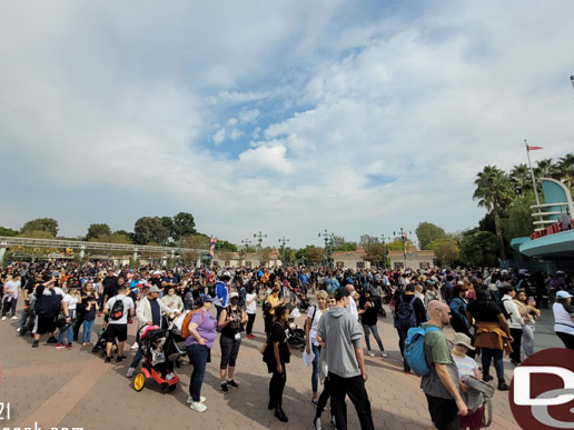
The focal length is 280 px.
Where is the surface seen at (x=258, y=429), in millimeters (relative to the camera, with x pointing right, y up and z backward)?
(-416, -3030, -3981)

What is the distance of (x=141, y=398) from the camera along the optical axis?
15.8 ft

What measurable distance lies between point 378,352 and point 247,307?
3.96 m

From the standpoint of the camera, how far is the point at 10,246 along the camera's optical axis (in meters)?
36.9

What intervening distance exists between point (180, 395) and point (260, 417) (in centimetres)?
170

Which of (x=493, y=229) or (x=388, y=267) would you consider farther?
(x=388, y=267)

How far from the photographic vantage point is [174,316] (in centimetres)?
676

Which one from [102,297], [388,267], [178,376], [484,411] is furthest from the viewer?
[388,267]

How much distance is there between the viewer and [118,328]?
6333 millimetres

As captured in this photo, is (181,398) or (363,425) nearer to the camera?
(363,425)

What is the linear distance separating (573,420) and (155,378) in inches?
224

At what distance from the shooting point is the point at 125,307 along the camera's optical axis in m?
6.39

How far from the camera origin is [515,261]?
31.1 meters

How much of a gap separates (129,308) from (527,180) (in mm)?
45025

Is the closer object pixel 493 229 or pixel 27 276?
pixel 27 276

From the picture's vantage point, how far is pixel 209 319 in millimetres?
4658

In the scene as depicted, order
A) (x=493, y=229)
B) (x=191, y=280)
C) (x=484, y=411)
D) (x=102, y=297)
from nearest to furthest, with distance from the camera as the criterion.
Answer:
(x=484, y=411)
(x=102, y=297)
(x=191, y=280)
(x=493, y=229)

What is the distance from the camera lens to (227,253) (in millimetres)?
64415

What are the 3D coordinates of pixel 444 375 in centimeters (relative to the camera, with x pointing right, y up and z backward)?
(151, -154, -277)

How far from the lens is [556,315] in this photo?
5684mm

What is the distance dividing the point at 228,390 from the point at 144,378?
1569 millimetres

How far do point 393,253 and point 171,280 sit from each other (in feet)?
165

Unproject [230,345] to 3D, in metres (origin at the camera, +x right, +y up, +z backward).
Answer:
(-1.05, -2.38, -5.10)
